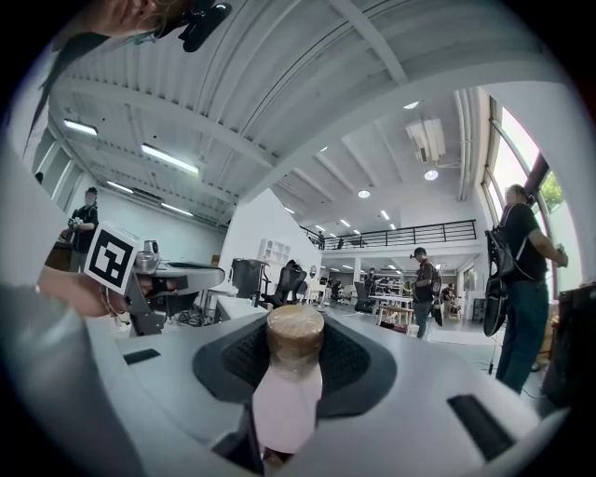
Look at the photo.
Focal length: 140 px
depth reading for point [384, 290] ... 18.8 feet.
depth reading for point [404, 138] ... 11.9 feet.
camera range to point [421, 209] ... 16.6 feet.
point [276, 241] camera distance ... 14.6 feet.
